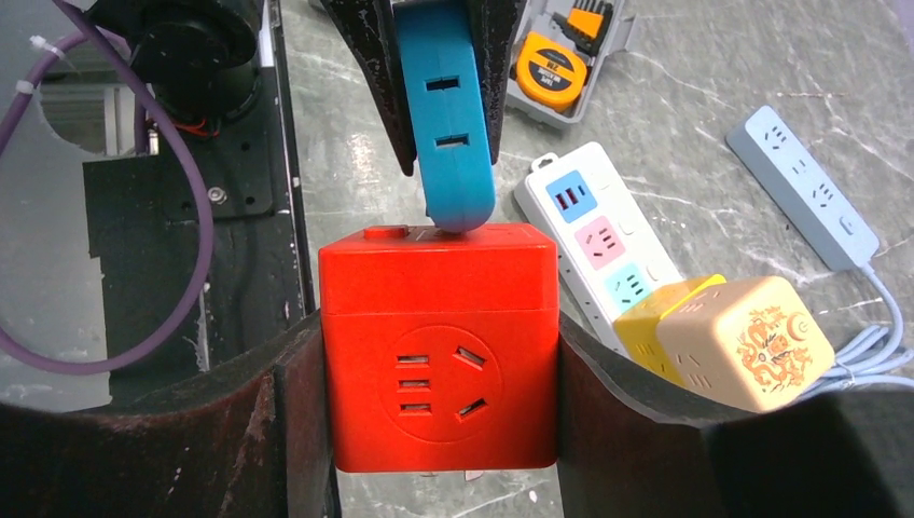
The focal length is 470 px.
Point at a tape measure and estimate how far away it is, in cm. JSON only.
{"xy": [550, 70], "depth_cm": 38.7}
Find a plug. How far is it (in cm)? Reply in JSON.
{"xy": [775, 157], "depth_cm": 43.1}
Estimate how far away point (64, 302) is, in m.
0.288
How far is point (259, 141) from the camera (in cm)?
33.5
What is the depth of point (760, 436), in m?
0.042
